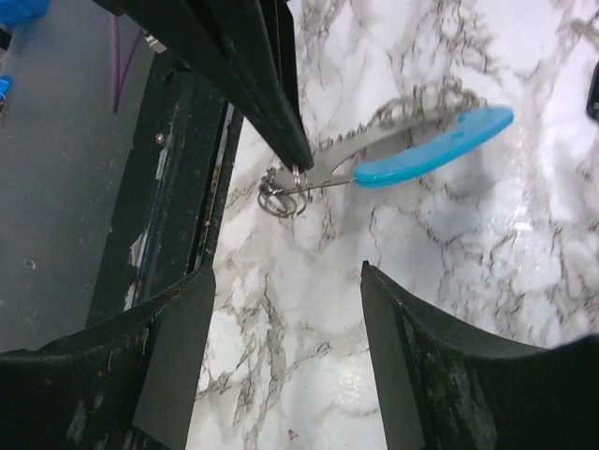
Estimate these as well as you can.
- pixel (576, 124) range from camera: 0.247m
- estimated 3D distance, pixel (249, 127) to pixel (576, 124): 0.270m
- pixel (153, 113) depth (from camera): 0.432m
